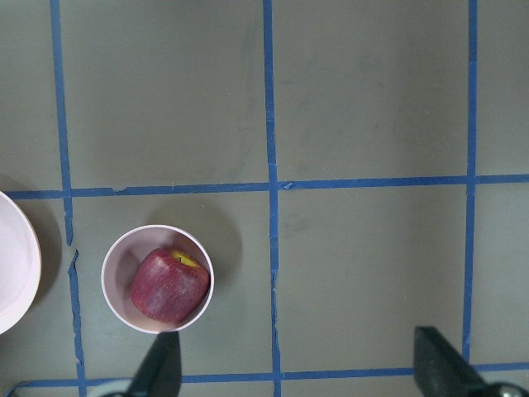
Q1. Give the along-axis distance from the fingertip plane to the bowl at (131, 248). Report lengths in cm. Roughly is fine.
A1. About 28 centimetres.

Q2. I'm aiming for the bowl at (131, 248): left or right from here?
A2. Left.

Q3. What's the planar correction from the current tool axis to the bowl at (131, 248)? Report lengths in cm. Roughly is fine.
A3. Left 17 centimetres, down 3 centimetres.

